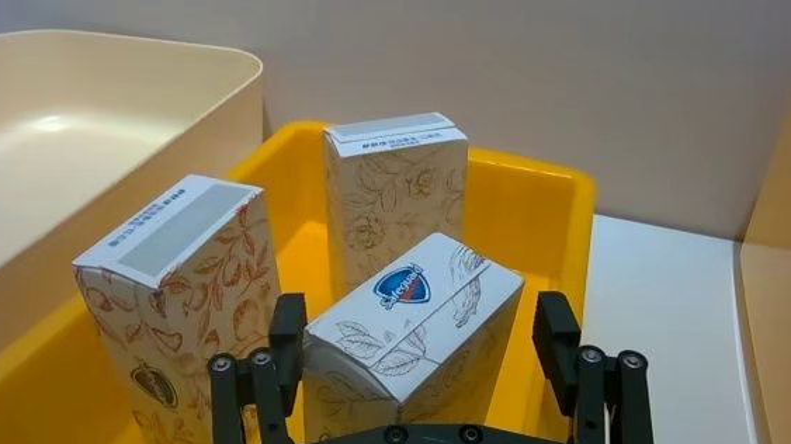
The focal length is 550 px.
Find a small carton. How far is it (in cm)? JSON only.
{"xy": [179, 285], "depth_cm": 16.9}
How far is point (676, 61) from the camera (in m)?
0.328
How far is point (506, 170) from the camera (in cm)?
29.8
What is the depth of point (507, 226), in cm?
31.3
